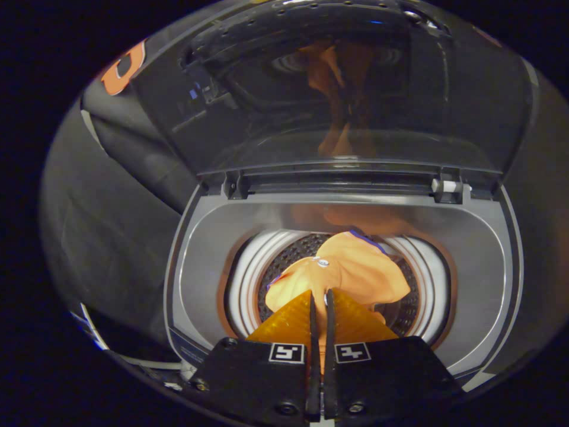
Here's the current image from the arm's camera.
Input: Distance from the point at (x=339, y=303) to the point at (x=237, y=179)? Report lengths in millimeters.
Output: 182
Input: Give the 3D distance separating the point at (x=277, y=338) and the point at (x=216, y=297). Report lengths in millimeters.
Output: 174
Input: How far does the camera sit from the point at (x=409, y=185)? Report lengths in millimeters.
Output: 147
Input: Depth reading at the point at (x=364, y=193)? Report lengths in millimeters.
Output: 161
